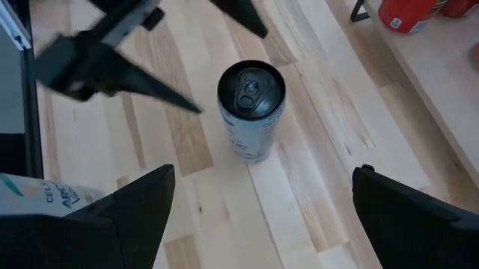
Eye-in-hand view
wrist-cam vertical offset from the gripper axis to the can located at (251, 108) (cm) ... 1.1 up
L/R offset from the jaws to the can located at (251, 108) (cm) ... 0.5 to the left
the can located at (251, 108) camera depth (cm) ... 18.4
